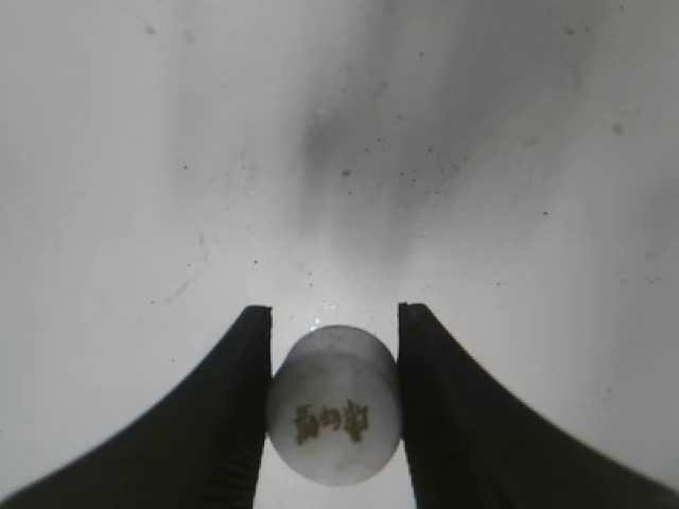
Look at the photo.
**Question:** will need to grip the cap, how wide is it
Tell me briefly.
**Answer:** Close to 2.7 centimeters.

